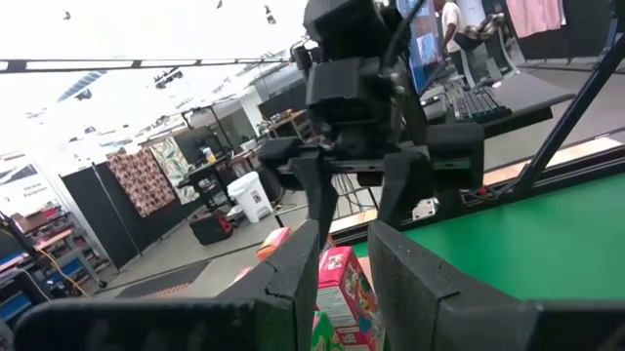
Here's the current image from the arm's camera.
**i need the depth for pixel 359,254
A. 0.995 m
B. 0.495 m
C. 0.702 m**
C

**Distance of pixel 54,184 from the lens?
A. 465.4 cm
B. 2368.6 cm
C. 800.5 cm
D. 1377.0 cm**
A

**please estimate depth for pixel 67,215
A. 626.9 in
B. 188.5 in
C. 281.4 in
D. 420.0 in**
B

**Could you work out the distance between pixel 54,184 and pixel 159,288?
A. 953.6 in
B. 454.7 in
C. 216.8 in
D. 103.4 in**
D

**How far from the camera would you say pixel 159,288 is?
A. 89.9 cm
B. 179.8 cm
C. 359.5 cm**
C

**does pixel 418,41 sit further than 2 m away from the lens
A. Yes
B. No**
B

